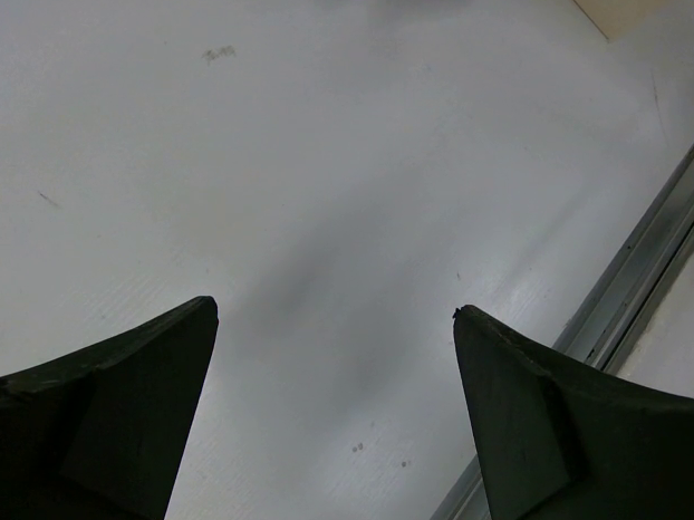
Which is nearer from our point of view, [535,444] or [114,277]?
[535,444]

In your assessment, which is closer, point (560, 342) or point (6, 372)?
point (6, 372)

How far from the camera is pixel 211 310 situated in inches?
5.89

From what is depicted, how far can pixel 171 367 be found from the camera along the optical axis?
11.5 centimetres

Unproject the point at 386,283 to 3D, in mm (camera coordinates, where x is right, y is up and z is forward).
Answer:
(33, -20, 365)

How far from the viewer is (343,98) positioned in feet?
1.247

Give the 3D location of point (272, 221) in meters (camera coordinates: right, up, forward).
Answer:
(-0.059, 0.031, 0.350)

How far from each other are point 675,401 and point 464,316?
2.80 inches

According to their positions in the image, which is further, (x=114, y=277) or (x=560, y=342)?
(x=560, y=342)

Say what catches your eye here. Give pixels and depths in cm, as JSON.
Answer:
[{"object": "metal rail", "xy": [652, 263], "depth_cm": 43.6}]

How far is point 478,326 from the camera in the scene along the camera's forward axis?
4.78 inches

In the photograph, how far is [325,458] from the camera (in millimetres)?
333

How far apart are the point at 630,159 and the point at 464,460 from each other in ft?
1.131

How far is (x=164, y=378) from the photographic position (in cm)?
11.1

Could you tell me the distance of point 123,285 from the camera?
1.044 feet

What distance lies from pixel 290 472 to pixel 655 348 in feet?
1.167

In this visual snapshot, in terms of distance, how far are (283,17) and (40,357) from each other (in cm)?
32.8

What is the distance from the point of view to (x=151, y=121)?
0.340 metres
